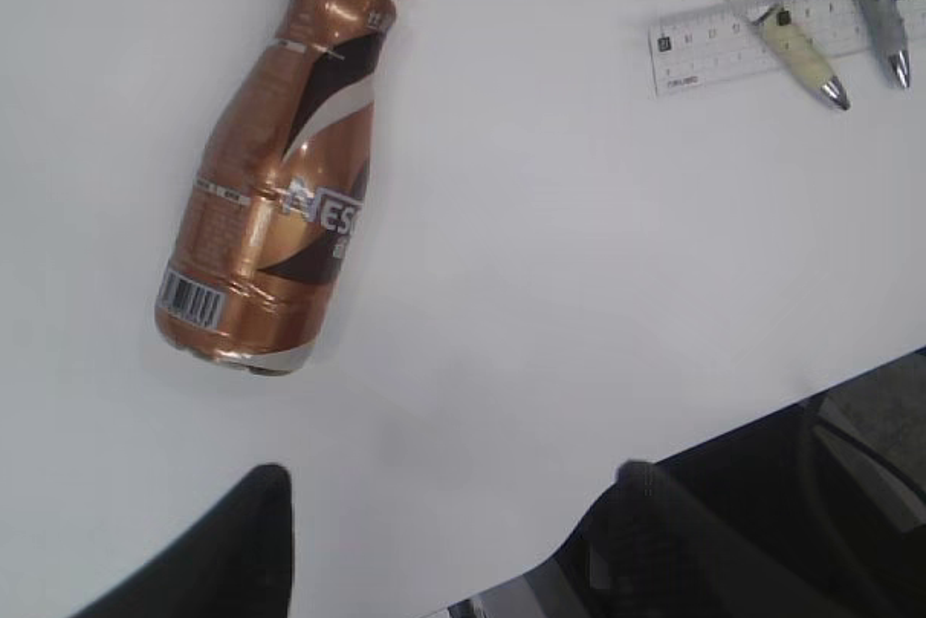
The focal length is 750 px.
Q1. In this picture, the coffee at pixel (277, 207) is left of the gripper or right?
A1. left

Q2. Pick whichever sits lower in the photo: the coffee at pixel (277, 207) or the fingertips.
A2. the fingertips

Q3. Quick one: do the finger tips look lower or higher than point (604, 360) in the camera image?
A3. lower

